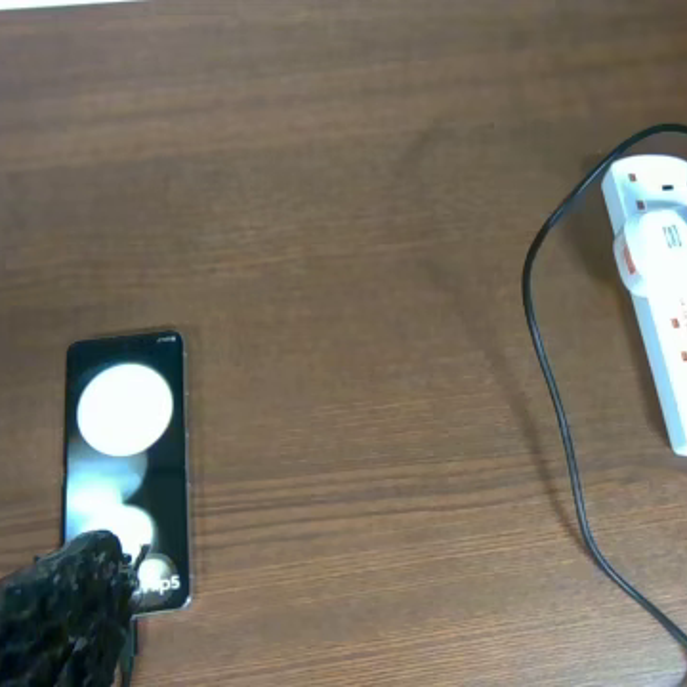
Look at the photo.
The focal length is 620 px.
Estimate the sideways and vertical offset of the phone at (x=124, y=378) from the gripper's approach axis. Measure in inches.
left by 7.5 in and down by 4.3 in
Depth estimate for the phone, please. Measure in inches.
approximately 15.1 in
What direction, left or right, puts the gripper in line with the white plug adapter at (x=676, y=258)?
right
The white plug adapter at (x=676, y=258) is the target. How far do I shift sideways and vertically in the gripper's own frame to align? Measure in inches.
right by 5.9 in and down by 1.5 in
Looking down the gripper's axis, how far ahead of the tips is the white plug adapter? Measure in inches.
approximately 11.5 in
